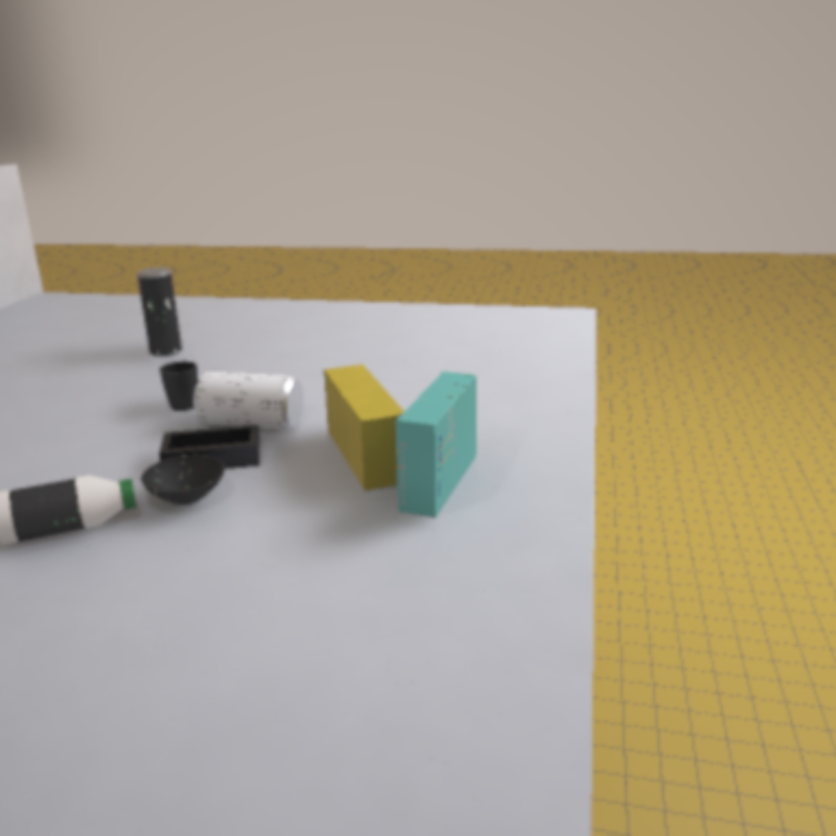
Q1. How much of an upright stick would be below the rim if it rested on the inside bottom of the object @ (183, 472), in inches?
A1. 1

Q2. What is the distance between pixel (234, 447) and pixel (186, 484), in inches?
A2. 3

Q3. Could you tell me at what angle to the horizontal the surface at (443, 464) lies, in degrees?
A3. 90

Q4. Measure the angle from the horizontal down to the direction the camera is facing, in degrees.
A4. 23

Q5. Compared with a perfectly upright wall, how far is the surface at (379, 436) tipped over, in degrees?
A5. 0

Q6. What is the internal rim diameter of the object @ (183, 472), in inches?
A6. 3

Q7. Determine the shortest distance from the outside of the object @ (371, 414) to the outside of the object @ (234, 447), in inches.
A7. 3

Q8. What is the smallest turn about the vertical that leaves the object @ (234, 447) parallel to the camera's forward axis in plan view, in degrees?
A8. 80

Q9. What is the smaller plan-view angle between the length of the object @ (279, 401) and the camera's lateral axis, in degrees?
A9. 12

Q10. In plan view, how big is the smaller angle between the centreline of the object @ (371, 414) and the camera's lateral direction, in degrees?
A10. 71

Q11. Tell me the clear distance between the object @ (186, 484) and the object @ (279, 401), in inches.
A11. 5

